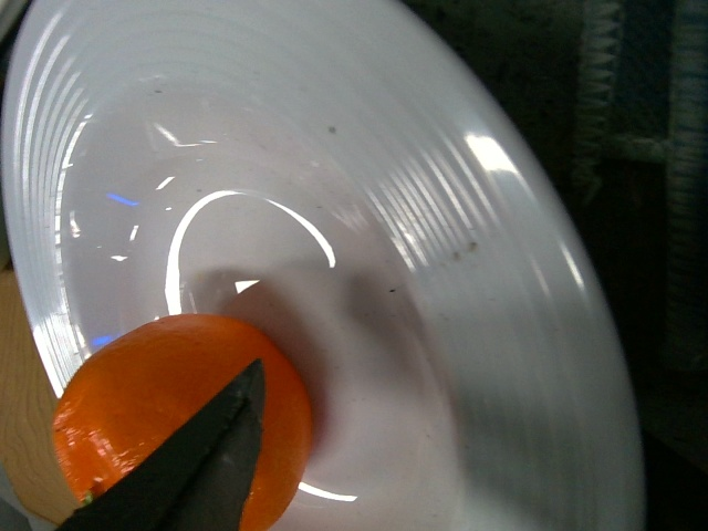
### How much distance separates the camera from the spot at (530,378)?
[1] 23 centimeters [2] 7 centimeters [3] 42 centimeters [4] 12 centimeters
2

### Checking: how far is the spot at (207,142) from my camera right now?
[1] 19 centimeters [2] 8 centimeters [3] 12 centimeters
3

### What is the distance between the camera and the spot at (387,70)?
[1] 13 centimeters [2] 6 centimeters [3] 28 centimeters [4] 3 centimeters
2

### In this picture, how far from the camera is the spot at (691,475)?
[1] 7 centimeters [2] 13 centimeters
1

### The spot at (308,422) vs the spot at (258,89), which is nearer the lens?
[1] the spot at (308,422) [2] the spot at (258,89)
2

